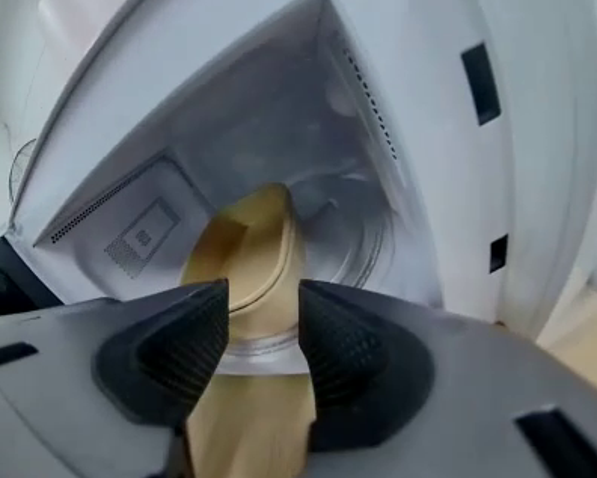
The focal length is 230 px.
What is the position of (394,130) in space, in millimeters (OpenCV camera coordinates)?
(34, -36, 71)

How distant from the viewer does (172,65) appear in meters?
0.047

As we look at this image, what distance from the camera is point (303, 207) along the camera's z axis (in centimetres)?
32.2

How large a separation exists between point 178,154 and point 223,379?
1.127ft

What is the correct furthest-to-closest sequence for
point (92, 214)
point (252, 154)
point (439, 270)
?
point (252, 154), point (92, 214), point (439, 270)

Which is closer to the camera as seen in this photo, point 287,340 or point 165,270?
point 287,340

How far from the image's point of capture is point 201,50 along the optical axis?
4.5 cm

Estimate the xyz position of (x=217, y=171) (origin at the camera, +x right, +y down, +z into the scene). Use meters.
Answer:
(-0.139, -0.114, 0.364)

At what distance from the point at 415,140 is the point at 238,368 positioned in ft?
0.774

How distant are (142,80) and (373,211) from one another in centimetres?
24.0

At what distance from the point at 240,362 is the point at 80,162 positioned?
0.677 feet

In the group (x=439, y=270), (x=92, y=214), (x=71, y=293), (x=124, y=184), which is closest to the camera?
(x=439, y=270)

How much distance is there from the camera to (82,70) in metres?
0.043

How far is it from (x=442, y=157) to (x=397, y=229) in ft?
0.511

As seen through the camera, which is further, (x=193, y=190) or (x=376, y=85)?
(x=193, y=190)

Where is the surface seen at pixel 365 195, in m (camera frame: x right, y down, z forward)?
(0.083, -0.051, 0.274)

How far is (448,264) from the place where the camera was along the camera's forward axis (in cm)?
10.4

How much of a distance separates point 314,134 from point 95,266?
34.0cm

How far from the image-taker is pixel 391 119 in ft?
0.222

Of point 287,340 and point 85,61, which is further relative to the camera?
point 287,340

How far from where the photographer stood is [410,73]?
0.051 meters

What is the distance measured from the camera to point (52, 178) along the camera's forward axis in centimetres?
7.7

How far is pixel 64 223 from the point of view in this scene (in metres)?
0.166
